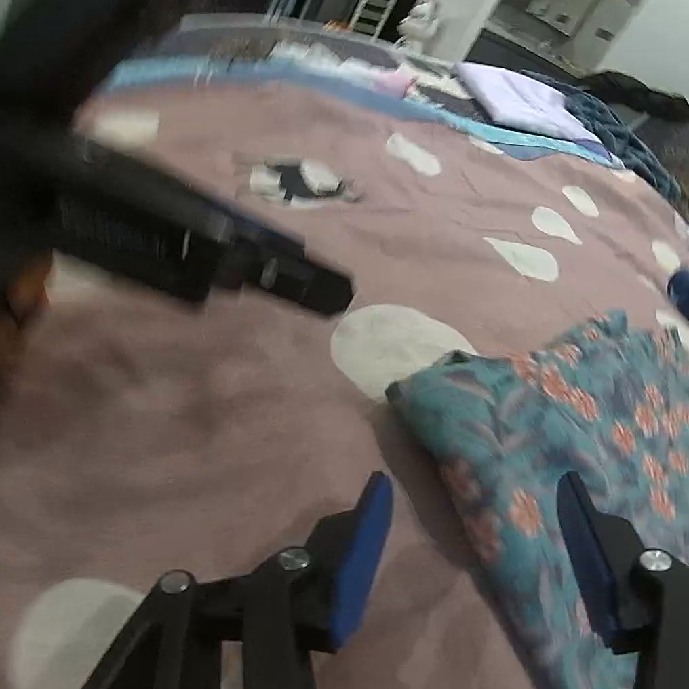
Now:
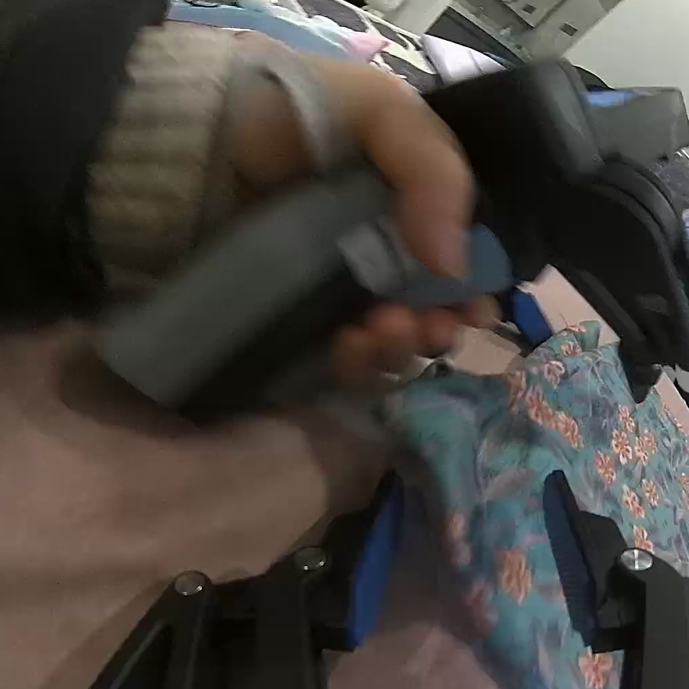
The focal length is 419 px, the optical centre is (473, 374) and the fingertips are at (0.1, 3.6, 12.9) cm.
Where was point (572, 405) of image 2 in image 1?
[592, 382]
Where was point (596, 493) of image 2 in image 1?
[611, 457]
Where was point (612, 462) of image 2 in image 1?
[633, 433]
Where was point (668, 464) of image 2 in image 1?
out of view
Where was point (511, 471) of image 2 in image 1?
[523, 433]
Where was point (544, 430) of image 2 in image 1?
[557, 403]
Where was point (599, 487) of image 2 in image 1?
[615, 453]
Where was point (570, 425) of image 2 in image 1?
[586, 400]
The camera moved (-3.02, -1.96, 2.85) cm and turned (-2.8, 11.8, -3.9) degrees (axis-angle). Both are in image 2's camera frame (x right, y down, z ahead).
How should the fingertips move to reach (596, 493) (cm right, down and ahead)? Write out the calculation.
Match in image 1: (611, 457)
Lens distortion: small
Corrected for the turn = (611, 457) rotated by (2.8, -11.8, 3.9) degrees = (515, 439)
Shift in x = 515 - 596 = -81 px
Pixels from centre = 515 - 473 = 42 px
Depth = (focal length · move right - pixels from centre · move ahead) / shift = (419 · (-3.02) - 42 · 2.85) / (-81) = (-1265.38 - 119.7) / (-81) = -1385.08 / (-81) = 17.1 cm
Right of the camera ≈ 5.3 cm
Down from the camera ≈ 5.2 cm
From the fingertips = (right, down, depth) - fingertips = (5.3, 5.2, 17.1) - (0.1, 3.6, 12.9) = (5.2, 1.6, 4.2) cm
Between the fingers? no
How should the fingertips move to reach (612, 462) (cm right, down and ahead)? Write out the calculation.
Match in image 1: (633, 433)
Lens distortion: small
Corrected for the turn = (633, 433) rotated by (2.8, -11.8, 3.9) degrees = (536, 417)
Shift in x = 536 - 612 = -76 px
Pixels from centre = 536 - 473 = 63 px
Depth = (focal length · move right - pixels from centre · move ahead) / shift = (419 · (-3.02) - 63 · 2.85) / (-76) = (-1265.38 - 179.55) / (-76) = -1444.93 / (-76) = 19.0 cm
Right of the camera ≈ 6.7 cm
Down from the camera ≈ 4.2 cm
From the fingertips = (right, down, depth) - fingertips = (6.7, 4.2, 19.0) - (0.1, 3.6, 12.9) = (6.6, 0.6, 6.1) cm
Between the fingers? no
